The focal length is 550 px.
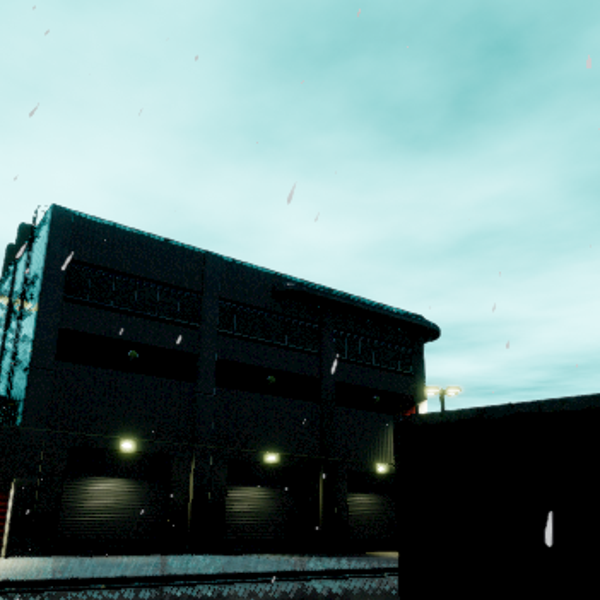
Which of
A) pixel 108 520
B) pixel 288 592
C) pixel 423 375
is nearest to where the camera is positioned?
pixel 288 592

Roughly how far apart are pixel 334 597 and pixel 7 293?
23.5 metres

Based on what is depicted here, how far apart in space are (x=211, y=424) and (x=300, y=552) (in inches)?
336

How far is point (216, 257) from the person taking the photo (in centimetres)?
2874

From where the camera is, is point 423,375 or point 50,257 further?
point 423,375

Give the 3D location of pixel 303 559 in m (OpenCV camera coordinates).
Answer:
(0.05, 12.05, 24.71)

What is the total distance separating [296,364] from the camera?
30.6 meters

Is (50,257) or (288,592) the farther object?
(50,257)

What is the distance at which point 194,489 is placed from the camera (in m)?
24.3

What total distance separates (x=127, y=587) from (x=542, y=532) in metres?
12.9

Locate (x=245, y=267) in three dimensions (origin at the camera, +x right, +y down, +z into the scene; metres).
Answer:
(-3.18, -1.68, 30.11)

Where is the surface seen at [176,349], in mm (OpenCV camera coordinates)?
(-6102, 2472, 25944)

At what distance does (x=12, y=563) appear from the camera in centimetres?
1741

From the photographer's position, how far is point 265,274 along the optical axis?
30.9m

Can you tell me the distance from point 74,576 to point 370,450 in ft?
66.4

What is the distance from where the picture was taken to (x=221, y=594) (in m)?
16.2

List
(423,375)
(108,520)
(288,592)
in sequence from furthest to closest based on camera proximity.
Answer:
(423,375), (108,520), (288,592)

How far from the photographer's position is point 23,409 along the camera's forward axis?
20.4m

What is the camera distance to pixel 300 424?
29.7 m

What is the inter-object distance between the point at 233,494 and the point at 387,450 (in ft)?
36.4

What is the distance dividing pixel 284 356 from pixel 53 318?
12.8 meters

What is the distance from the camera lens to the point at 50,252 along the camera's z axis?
75.1 ft
